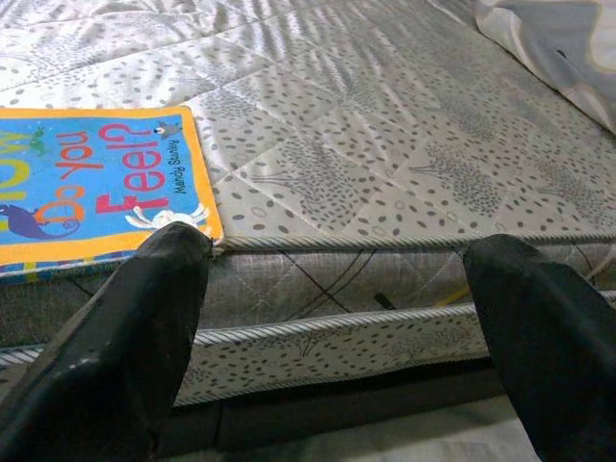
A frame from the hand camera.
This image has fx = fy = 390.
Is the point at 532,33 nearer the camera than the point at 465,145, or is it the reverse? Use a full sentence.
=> Of the two, the point at 532,33 and the point at 465,145, the one nearest the camera is the point at 465,145.
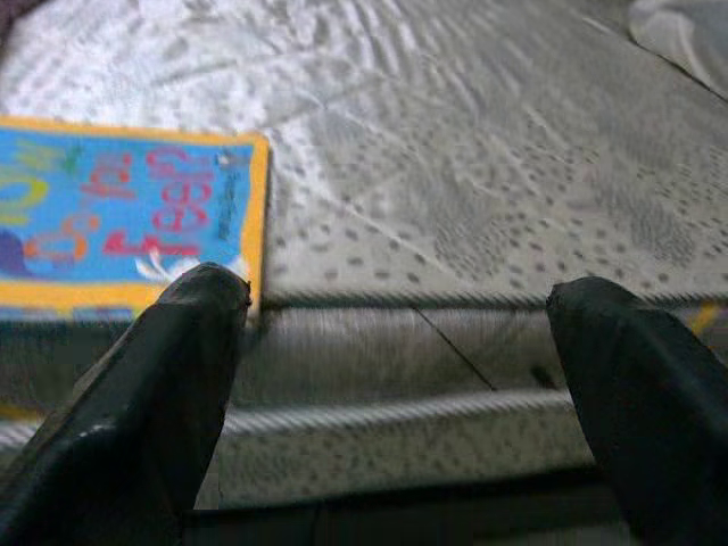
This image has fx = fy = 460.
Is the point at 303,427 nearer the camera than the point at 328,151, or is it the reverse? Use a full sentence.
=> Of the two, the point at 303,427 and the point at 328,151, the one nearest the camera is the point at 303,427.
